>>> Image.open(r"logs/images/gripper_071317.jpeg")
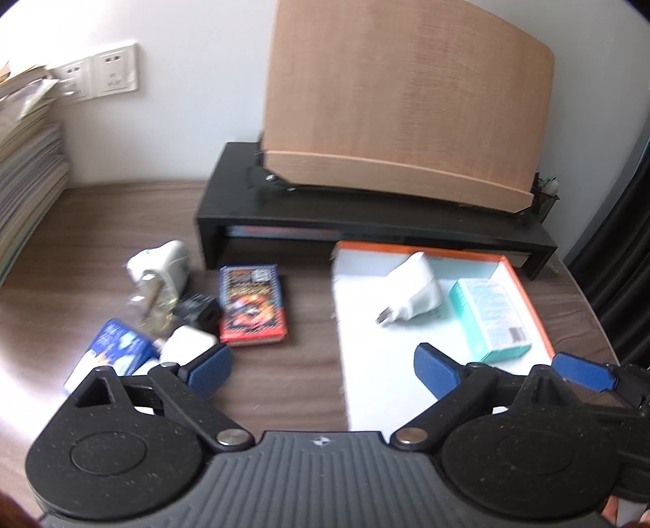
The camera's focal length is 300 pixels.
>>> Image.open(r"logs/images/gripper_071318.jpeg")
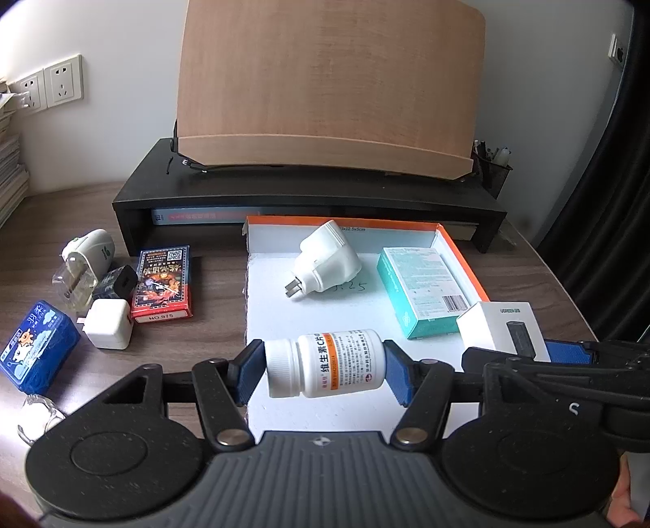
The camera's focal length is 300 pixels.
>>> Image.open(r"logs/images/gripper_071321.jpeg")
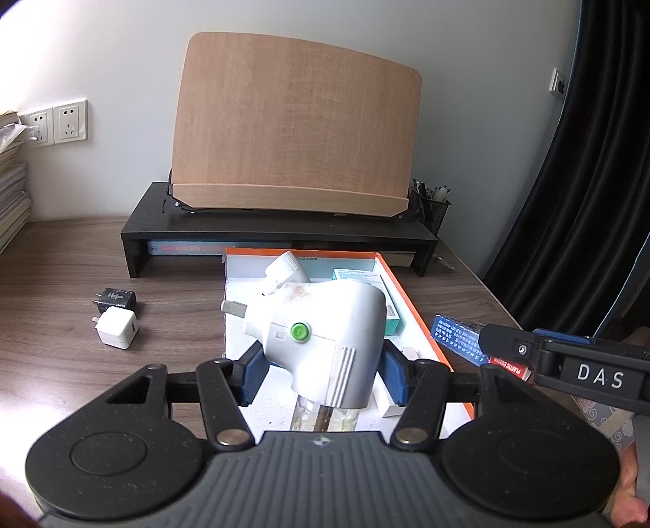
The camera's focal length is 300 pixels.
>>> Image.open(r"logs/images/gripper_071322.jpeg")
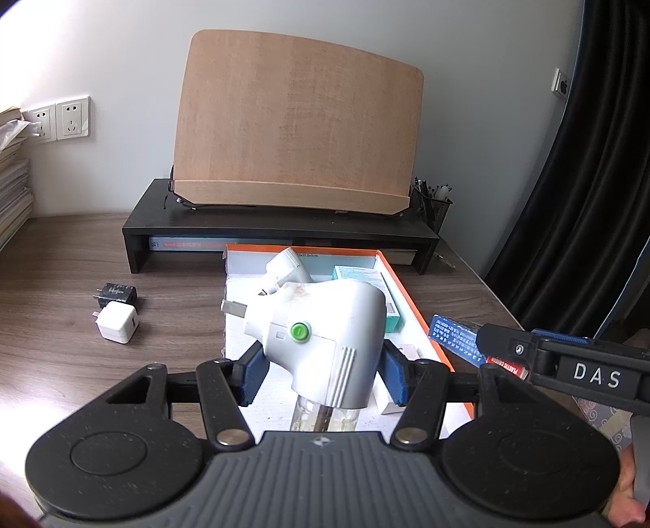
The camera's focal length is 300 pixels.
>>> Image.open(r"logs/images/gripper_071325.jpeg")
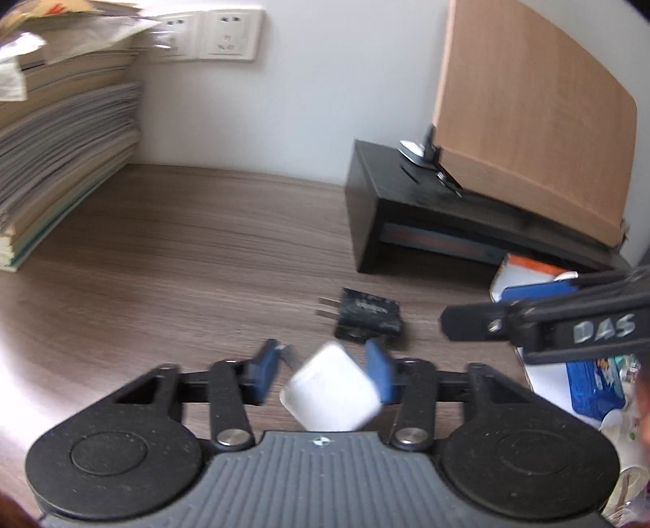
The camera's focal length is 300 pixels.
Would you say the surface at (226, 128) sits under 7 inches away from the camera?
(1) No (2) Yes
1

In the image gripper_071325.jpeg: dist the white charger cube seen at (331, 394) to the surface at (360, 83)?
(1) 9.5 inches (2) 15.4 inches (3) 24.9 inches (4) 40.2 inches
2

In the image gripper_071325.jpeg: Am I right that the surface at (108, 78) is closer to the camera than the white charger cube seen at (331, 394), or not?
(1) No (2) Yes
1

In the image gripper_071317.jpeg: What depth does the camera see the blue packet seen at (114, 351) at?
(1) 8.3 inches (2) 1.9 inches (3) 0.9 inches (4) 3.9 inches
1

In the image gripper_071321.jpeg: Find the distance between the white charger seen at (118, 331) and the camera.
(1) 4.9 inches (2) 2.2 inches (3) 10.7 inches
3

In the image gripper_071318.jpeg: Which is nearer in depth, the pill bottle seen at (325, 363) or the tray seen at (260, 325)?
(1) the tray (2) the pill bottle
2

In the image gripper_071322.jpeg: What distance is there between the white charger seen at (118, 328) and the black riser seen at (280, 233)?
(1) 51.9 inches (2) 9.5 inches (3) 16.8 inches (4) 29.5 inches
2

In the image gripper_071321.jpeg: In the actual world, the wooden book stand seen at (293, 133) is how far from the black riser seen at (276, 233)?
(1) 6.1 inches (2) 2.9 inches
1

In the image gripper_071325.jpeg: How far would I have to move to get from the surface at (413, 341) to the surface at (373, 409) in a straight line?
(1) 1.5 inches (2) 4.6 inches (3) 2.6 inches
2

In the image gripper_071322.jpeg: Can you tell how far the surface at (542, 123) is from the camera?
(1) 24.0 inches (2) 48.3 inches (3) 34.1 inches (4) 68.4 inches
1

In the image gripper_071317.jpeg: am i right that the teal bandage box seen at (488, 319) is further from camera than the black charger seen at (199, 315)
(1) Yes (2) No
1

